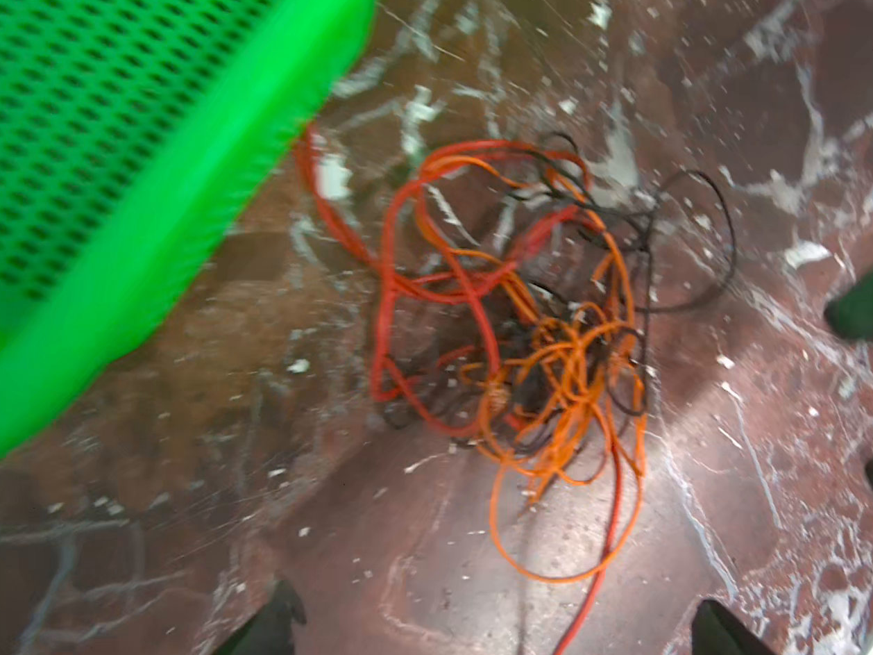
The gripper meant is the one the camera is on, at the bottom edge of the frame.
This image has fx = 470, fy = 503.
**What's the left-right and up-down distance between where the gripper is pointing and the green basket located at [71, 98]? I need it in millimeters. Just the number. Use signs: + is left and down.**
[164, -92]

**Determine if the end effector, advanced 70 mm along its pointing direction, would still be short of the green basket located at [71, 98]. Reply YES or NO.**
YES.

